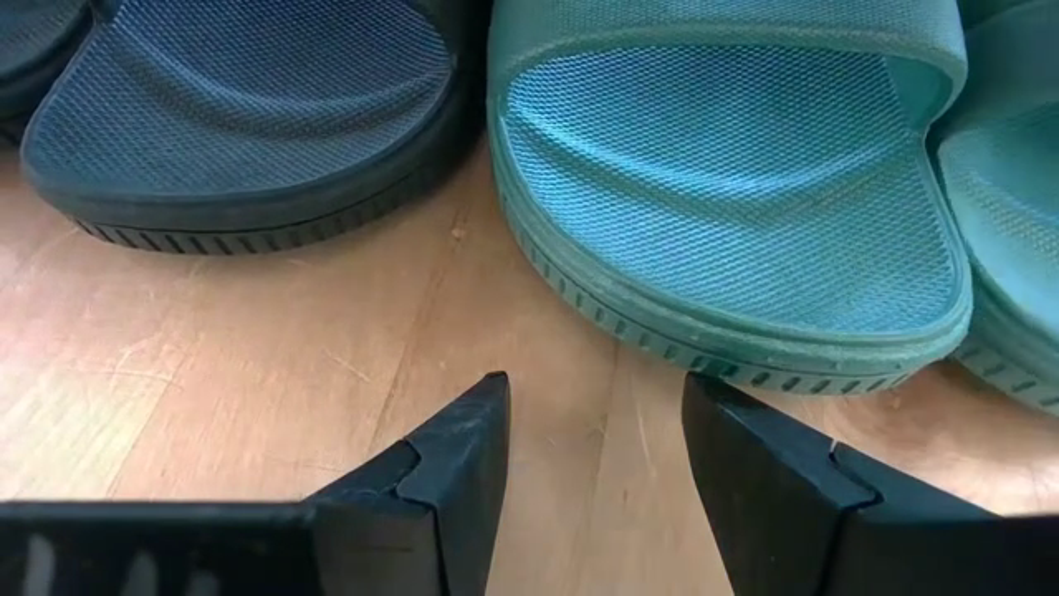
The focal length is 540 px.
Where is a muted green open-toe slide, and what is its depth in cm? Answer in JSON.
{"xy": [728, 182], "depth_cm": 10.8}
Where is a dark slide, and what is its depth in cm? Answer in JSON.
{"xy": [234, 108], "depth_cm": 12.1}
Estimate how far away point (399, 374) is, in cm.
11.4
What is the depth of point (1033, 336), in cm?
10.6
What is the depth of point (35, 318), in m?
0.117
